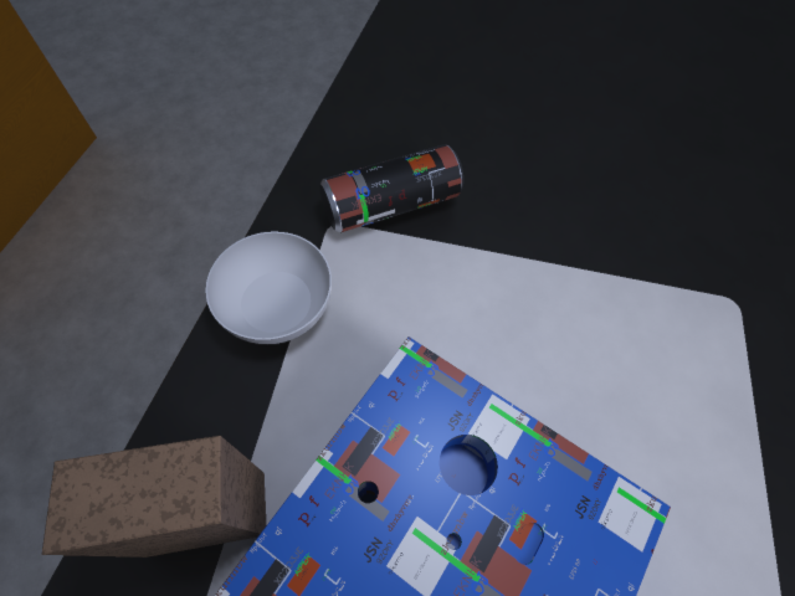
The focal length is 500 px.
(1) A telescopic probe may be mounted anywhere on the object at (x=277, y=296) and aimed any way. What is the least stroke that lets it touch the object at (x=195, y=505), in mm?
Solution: ~96 millimetres.
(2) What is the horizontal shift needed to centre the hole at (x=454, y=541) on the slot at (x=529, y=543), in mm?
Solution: ~47 millimetres.
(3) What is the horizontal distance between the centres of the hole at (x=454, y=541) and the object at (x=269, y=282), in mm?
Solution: ~243 millimetres.
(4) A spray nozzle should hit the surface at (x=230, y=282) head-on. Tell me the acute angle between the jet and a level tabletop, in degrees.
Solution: ~40°.
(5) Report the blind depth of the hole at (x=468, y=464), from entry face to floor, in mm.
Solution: ~33 millimetres.
